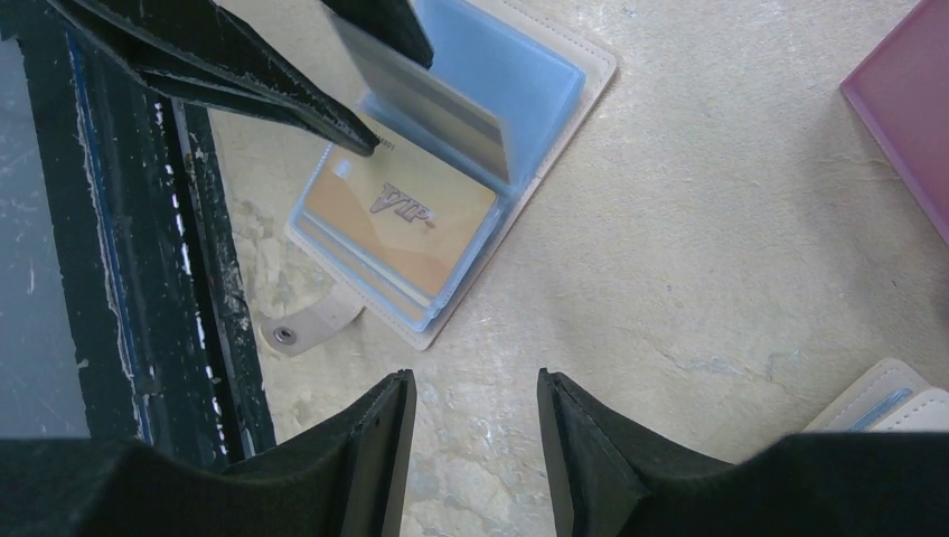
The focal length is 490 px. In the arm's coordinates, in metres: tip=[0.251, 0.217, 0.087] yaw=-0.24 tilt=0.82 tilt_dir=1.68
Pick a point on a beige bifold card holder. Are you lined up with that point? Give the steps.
Beige bifold card holder: at (403, 215)
Spot straight below the gripper: (536, 355)
Error right in the image ≈ -0.058 m
Error up in the image ≈ 0.065 m
Image right, in the arm's axes = (cos(yaw), sin(yaw)) = (cos(-0.24), sin(-0.24)) = (0.971, -0.238)
Image up, in the arm's axes = (-sin(yaw), cos(yaw)) = (0.238, 0.971)
Move = error right × image right + error up × image up = -0.058 × (0.971, -0.238) + 0.065 × (0.238, 0.971) = (-0.041, 0.077) m
New position = tip + move = (0.251, 0.217) + (-0.041, 0.077) = (0.210, 0.294) m
Length of the move = √((-0.041)² + 0.077²) = 0.087 m
Lined up (within 0.02 m)? 0.087 ≥ 0.02, so no
